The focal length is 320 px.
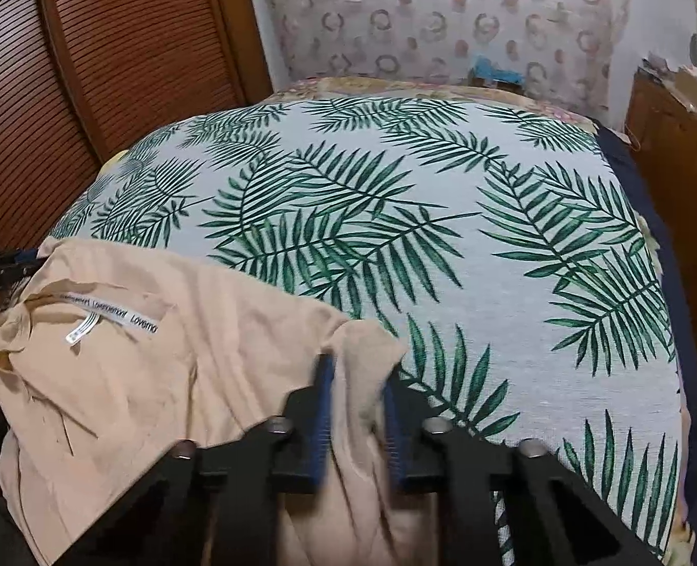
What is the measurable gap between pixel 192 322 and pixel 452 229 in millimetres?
159

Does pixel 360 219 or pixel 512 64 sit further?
pixel 512 64

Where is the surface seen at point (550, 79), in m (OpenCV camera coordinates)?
(1.172, -1.205, 1.331)

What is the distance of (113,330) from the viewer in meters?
0.166

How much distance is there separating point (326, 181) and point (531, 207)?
15.3 cm

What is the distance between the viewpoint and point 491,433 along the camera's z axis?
114 mm

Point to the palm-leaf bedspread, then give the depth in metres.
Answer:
(410, 223), 0.199 metres

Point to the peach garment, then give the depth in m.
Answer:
(154, 361), 0.142 m

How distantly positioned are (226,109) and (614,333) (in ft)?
4.657

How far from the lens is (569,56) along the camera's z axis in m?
1.164

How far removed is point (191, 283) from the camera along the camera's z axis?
0.572 ft

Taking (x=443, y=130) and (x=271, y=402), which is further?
(x=443, y=130)

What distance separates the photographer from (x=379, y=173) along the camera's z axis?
239mm

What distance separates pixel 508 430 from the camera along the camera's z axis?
0.113 metres

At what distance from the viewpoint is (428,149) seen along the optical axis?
0.256 meters

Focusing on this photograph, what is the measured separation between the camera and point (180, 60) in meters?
0.833

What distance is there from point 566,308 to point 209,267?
0.663 feet

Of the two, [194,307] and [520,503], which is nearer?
[520,503]

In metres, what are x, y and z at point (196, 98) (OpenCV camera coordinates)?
(-0.573, -0.695, 0.975)
